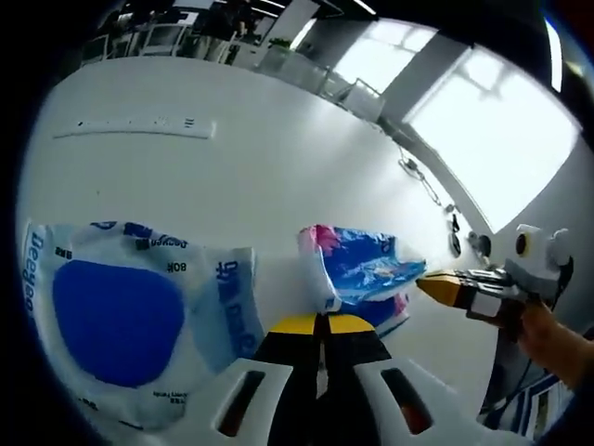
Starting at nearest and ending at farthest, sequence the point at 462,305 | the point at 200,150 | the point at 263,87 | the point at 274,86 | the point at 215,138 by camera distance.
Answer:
the point at 462,305, the point at 200,150, the point at 215,138, the point at 263,87, the point at 274,86

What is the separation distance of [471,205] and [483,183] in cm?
28.4

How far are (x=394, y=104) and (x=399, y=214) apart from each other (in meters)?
2.488

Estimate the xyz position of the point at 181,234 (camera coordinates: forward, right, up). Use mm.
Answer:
(124, -102, -4)

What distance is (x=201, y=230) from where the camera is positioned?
136 mm

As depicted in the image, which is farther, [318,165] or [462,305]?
[318,165]

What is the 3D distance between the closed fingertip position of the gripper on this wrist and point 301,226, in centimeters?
9.3

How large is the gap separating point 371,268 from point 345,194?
6.43 inches

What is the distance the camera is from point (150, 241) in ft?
0.322

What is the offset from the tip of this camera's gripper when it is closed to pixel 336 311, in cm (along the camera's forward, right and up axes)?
(-2.1, 1.4, 0.4)

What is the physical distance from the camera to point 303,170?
0.267 meters

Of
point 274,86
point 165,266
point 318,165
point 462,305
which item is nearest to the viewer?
point 165,266

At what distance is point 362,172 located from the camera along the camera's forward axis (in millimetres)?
388

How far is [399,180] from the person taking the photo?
1.735ft

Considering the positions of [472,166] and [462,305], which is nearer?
[462,305]

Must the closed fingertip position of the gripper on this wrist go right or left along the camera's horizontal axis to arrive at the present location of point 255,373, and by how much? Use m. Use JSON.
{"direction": "left", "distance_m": 0.019}

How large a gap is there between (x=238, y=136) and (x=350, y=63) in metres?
4.074

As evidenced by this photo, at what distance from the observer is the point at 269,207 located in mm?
191

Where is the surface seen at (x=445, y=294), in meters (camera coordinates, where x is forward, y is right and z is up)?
(0.155, 0.127, -0.063)

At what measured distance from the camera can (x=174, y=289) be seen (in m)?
0.092

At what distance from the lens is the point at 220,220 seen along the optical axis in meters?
0.151

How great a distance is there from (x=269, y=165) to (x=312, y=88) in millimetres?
1707

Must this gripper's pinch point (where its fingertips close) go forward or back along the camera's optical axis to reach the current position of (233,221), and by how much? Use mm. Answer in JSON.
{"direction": "forward", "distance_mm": 34}

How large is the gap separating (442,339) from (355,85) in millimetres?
1916

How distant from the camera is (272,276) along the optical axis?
0.149m

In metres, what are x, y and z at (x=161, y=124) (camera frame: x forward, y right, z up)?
(0.167, -0.199, 0.134)

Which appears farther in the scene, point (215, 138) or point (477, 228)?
point (477, 228)
